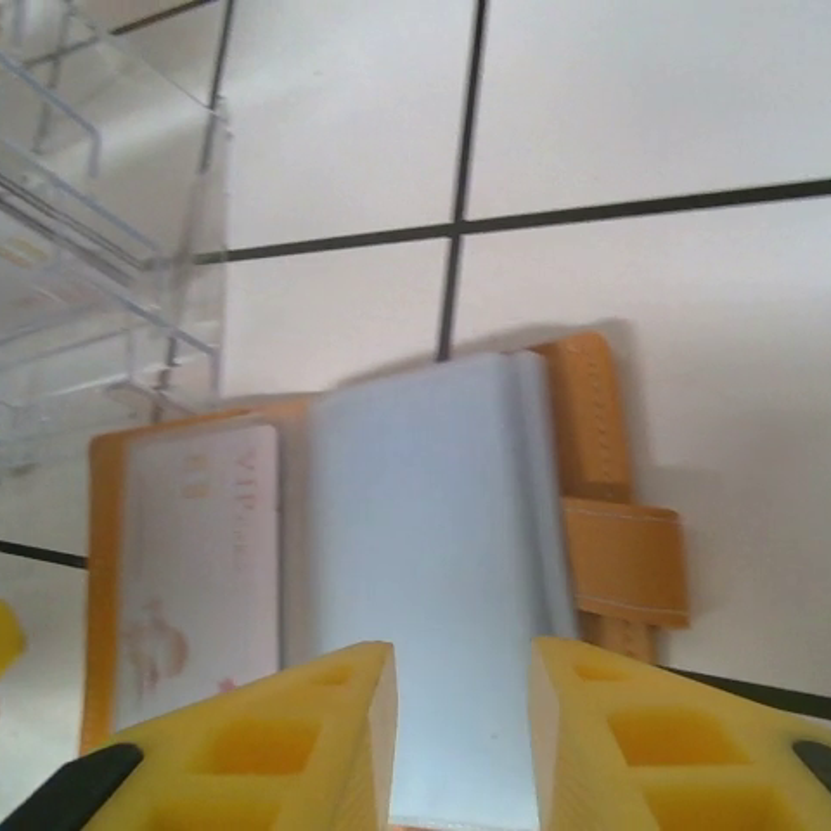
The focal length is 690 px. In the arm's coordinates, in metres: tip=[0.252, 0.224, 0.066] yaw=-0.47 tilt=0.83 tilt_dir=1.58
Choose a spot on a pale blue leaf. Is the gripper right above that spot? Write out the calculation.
Pale blue leaf: at (414, 502)
Where the gripper would land: (587, 646)
Offset right in the image ~ -0.032 m
Offset up in the image ~ 0.031 m
Image right, in the arm's axes = (cos(yaw), sin(yaw)) = (cos(-0.47), sin(-0.47)) = (0.892, -0.453)
Image up, in the arm's axes = (-sin(yaw), cos(yaw)) = (0.453, 0.892)
Move = offset right * image right + offset up * image up = -0.032 * (0.892, -0.453) + 0.031 * (0.453, 0.892) = (-0.015, 0.042) m
Target = tip + move = (0.252, 0.224) + (-0.015, 0.042) = (0.237, 0.266) m
Length of the move = sqrt((-0.015)**2 + 0.042**2) = 0.045 m
Lined up (within 0.02 m)? 0.045 >= 0.02, so no
